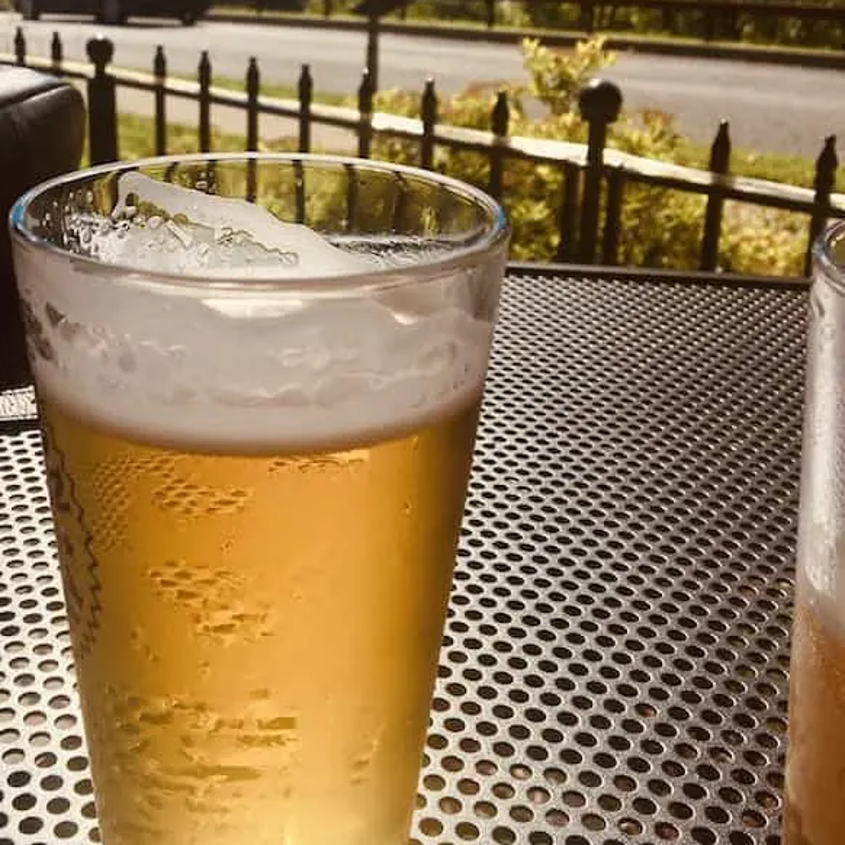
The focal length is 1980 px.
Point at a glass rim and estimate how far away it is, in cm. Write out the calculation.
Pixel: (301, 282)
Edge pixels: (9, 221), (505, 234)
Apparent span = sqrt((505 - 9)^2 + (234 - 221)^2) = 496 px
True span ≈ 8.8 cm
Depth = focal length * true span / apparent span = 1980 * 8.8 / 496 = 35.1 cm
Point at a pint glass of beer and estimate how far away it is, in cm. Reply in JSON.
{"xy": [256, 532], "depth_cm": 34.7}
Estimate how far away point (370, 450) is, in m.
0.348
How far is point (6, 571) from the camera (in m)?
0.418
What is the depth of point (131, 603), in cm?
35.2
